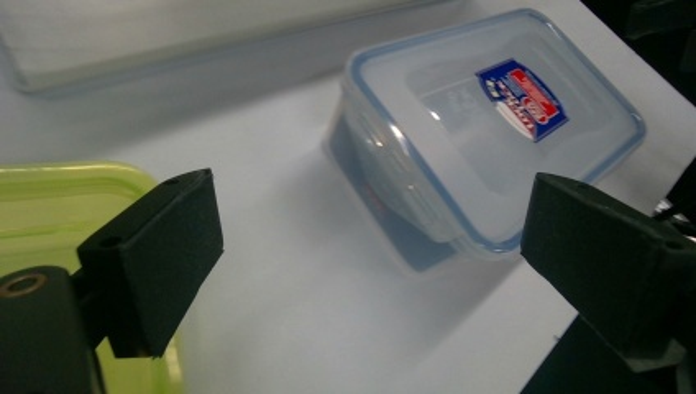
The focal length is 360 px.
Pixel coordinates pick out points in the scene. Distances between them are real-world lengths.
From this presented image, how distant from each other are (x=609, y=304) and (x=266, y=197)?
0.548 feet

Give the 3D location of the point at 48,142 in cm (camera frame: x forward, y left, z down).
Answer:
(17.7, 15.0, -2.8)

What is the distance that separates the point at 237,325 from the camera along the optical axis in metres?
0.169

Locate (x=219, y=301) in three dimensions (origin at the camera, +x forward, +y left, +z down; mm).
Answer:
(171, 62, 50)

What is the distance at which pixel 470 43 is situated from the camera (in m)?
0.213

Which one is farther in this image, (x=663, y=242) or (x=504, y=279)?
(x=504, y=279)

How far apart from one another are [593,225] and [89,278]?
0.325 feet

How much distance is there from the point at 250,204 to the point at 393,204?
3.14 inches

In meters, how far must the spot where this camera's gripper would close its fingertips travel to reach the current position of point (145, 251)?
0.061

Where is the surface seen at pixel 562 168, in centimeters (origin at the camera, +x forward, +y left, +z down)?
(18.8, -11.4, -1.5)

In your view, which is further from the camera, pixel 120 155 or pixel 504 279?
pixel 504 279

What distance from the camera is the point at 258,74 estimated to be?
0.241m

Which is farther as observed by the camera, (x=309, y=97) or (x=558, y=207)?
(x=309, y=97)

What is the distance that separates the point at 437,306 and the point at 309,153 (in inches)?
4.76

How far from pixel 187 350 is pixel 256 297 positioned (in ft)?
0.122

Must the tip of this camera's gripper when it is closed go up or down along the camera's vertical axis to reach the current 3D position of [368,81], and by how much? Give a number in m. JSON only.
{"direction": "up", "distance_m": 0.052}

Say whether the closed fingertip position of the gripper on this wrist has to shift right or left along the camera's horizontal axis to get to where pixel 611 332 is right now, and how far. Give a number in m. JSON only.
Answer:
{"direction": "right", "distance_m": 0.047}

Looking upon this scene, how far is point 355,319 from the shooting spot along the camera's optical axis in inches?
7.45

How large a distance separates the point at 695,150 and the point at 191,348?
525 mm

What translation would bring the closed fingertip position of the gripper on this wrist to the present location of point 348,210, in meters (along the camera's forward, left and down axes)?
(0.110, 0.004, 0.013)

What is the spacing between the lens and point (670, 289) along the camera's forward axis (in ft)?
0.206

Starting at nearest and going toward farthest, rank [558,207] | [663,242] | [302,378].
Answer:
[663,242] → [558,207] → [302,378]

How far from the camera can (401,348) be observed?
19.0cm

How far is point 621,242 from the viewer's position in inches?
2.69

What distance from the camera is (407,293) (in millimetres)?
206

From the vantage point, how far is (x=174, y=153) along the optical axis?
197 mm

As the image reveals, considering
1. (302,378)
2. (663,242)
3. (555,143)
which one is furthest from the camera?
(555,143)
